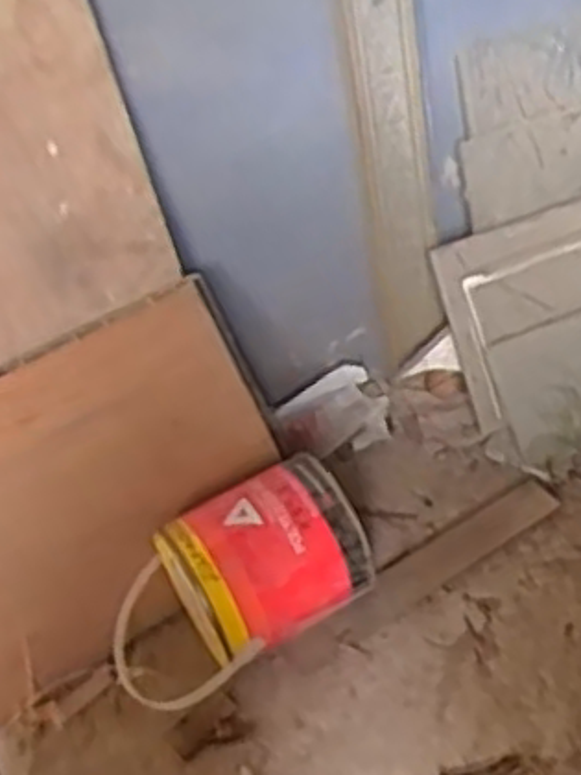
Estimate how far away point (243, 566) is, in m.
0.952
